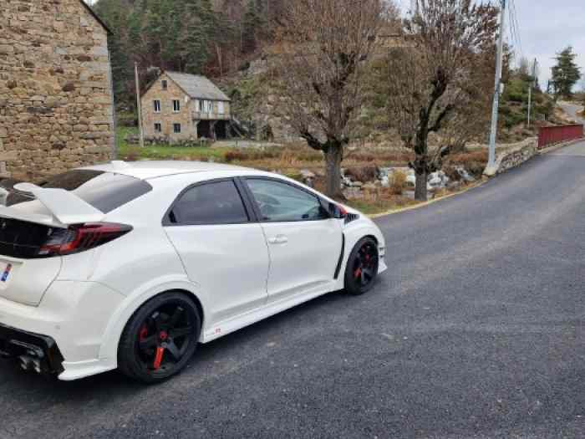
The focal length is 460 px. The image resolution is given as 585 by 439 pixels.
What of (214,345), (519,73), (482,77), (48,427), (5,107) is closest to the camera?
(48,427)

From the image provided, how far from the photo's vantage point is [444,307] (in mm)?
5016

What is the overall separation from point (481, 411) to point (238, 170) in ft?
9.09

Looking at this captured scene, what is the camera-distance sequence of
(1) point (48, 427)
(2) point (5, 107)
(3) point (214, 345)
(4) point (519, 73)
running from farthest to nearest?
(4) point (519, 73), (2) point (5, 107), (3) point (214, 345), (1) point (48, 427)

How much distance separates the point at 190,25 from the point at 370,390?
80.6 metres

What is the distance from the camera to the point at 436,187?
72.1ft

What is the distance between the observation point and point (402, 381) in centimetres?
351

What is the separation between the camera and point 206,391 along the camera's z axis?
3.35 metres

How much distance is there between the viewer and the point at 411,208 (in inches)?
476

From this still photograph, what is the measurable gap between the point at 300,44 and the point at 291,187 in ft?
34.1

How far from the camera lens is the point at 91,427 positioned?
9.61ft

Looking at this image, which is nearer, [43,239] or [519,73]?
[43,239]

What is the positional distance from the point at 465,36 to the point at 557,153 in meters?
14.6

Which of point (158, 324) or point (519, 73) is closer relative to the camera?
point (158, 324)

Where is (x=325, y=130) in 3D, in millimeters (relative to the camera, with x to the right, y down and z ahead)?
(1003, -2718, 14102)

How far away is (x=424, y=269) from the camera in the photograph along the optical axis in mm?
6371

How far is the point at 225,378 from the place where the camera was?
3547 mm

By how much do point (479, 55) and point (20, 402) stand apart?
17680 millimetres

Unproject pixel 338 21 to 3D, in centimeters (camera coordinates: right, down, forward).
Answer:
(130, -563, 1320)

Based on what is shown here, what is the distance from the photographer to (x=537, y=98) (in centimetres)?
5281

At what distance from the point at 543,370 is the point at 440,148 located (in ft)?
47.7

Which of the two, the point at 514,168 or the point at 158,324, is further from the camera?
the point at 514,168

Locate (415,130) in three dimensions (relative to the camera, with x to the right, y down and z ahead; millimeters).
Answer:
(4534, -3289, 17062)
